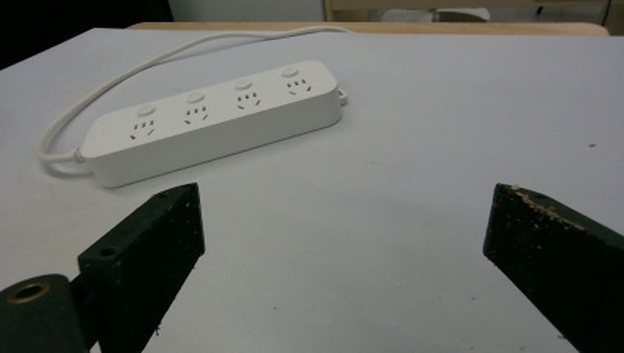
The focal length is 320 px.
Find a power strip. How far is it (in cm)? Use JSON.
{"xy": [175, 131], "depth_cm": 23.4}
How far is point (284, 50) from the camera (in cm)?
40.2
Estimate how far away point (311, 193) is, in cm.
21.3
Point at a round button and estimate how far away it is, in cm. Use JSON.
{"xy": [196, 96], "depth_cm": 26.8}
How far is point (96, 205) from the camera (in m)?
0.23
